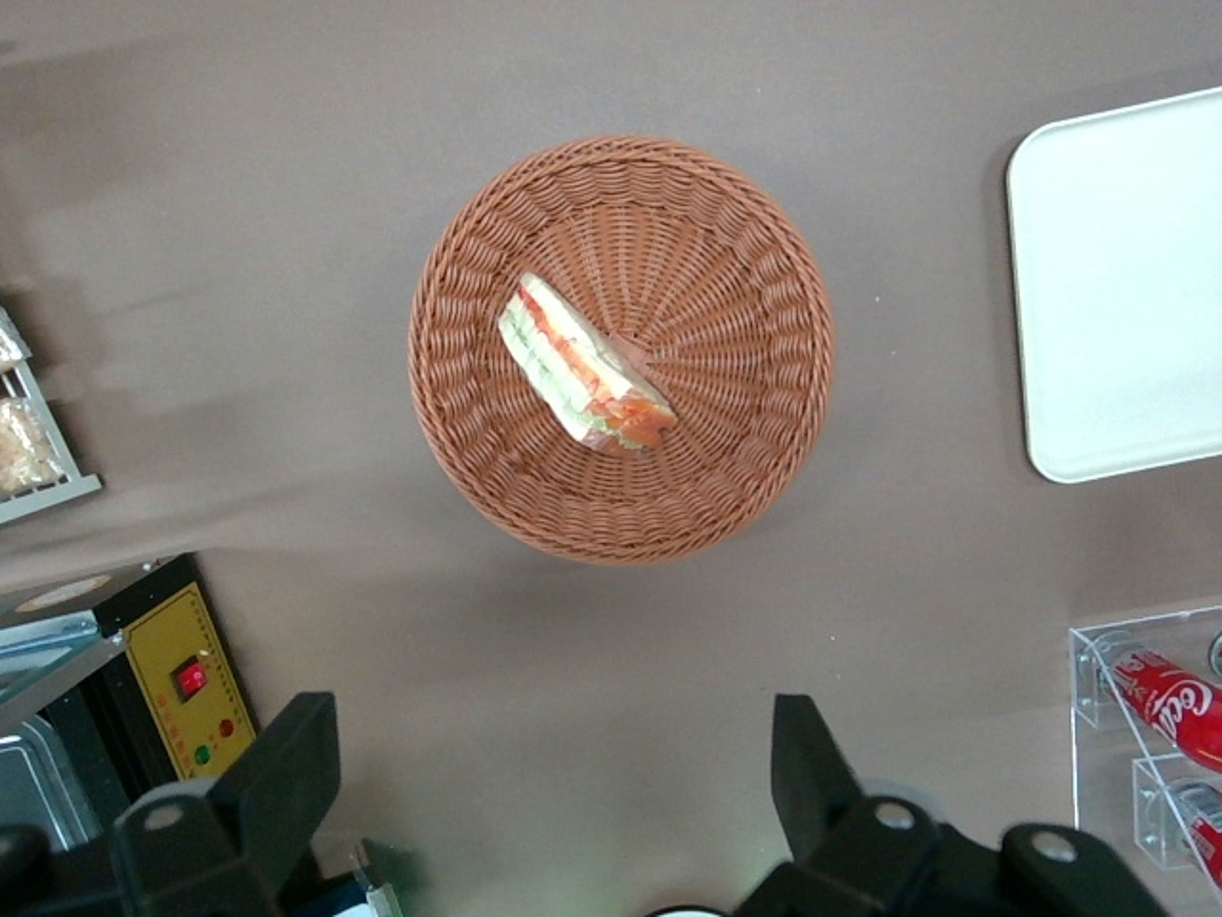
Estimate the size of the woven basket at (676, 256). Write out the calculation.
Physical size ≈ 29.2 cm
Edges: (611, 563), (631, 135)
Apparent size = √((631 - 611)² + (563 - 135)²) = 428 px
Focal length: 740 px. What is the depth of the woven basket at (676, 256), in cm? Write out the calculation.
Distance from the camera = focal length × physical size / apparent size = 740 × 29.2 / 428 = 50.5 cm
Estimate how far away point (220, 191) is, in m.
0.541
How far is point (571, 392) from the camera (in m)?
0.459
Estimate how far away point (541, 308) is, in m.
0.506
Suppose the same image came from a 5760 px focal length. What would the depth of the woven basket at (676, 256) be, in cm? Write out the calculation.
Distance from the camera = focal length × physical size / apparent size = 5760 × 29.2 / 428 = 393.0 cm
